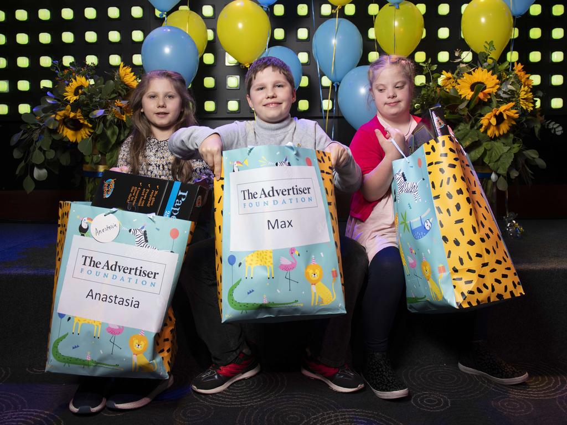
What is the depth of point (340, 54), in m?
2.234
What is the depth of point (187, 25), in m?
2.271
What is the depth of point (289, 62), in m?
2.182
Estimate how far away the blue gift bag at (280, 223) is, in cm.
101.6
